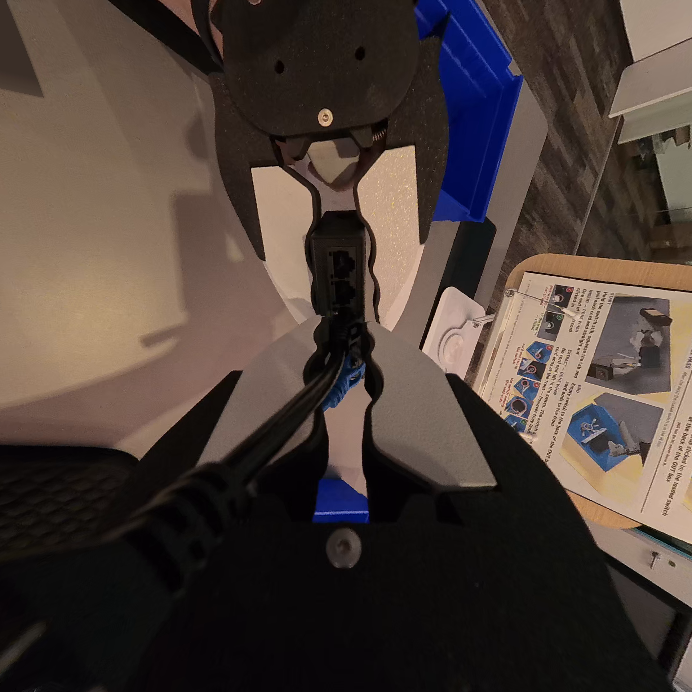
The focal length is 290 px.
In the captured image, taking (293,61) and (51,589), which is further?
(293,61)

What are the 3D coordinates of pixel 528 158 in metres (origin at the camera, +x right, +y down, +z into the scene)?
(0.400, -0.410, 0.636)

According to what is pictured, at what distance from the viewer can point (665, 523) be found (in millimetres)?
340

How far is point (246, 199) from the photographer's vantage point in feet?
0.436

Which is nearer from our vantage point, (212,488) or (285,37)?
(212,488)

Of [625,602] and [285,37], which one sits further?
[625,602]

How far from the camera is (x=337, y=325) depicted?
0.448ft

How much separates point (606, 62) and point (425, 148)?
3517 mm

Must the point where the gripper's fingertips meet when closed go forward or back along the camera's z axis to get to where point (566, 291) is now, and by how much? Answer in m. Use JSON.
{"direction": "forward", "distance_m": 0.279}

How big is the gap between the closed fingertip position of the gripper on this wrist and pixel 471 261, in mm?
551

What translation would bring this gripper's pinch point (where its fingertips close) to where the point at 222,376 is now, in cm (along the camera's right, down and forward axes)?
(-15.7, 4.9, 22.9)

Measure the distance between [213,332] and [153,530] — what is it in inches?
13.04

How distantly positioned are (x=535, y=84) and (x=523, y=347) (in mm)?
2260

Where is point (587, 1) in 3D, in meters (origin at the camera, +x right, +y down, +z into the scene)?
(1.589, -2.266, 1.912)

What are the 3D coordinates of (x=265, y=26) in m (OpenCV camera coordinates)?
(-0.029, -0.114, 0.104)

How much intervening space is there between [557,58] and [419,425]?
9.437 ft

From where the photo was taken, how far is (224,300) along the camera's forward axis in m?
0.354

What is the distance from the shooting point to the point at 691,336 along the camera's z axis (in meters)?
0.350

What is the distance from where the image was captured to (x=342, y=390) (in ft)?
0.462

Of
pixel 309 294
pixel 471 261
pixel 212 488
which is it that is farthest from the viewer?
pixel 471 261

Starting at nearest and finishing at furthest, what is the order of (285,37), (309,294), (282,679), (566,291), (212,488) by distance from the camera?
(282,679)
(212,488)
(285,37)
(309,294)
(566,291)

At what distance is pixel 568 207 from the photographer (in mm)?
2310

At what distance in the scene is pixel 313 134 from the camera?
0.120 m

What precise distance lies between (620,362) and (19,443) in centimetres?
68.4

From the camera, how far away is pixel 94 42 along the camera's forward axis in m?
0.253

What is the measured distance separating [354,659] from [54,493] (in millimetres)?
393

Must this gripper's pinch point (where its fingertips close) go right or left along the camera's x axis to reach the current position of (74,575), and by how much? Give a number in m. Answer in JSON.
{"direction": "left", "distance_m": 0.042}
